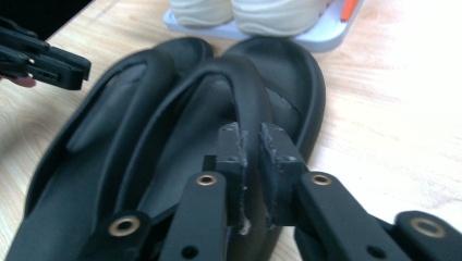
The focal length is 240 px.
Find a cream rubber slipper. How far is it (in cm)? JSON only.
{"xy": [265, 17], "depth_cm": 21.2}
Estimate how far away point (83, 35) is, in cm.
40.6
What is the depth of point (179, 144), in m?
0.188
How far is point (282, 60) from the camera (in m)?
0.209
